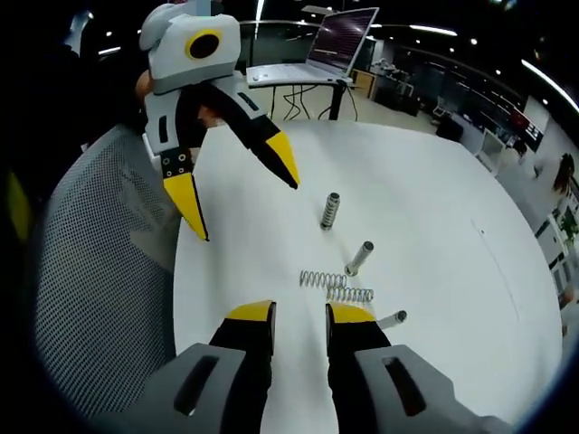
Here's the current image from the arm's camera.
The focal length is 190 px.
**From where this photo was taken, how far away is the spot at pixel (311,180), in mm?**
328 millimetres

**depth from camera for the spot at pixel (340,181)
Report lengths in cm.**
33.4 centimetres

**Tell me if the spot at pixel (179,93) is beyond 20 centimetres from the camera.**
no

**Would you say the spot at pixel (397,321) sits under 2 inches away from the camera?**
no

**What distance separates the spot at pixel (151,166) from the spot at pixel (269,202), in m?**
0.202 metres

